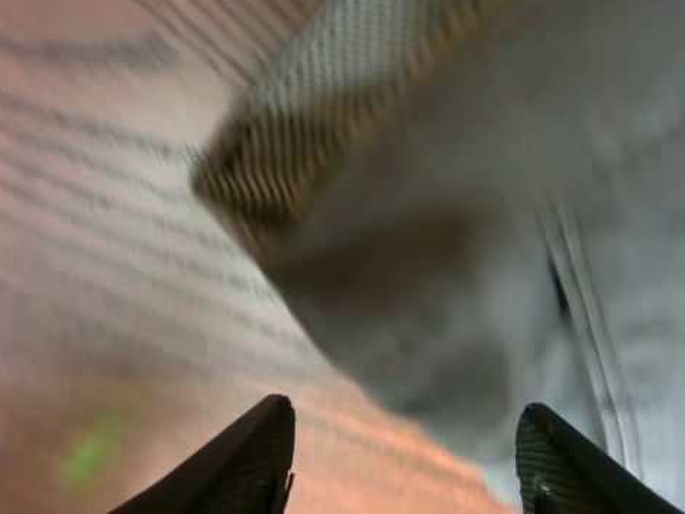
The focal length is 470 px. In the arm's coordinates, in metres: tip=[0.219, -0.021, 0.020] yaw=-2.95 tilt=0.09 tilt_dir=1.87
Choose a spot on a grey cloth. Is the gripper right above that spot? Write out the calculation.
Grey cloth: at (630, 146)
Going straight down, the gripper lands at: (405, 320)
Error right in the image ≈ 0.048 m
Error up in the image ≈ 0.048 m
Image right, in the arm's axes = (cos(yaw), sin(yaw)) = (cos(-2.95), sin(-2.95)) = (-0.982, -0.190)
Image up, in the arm's axes = (-sin(yaw), cos(yaw)) = (0.190, -0.982)
Move = error right × image right + error up × image up = 0.048 × (-0.982, -0.190) + 0.048 × (0.190, -0.982) = (-0.038, -0.056) m
Goal = tip + move = (0.219, -0.021) + (-0.038, -0.056) = (0.181, -0.077) m
Distance to move = √((-0.038)² + (-0.056)²) = 0.068 m
Lined up (within 0.02 m)? 0.068 ≥ 0.02, so no
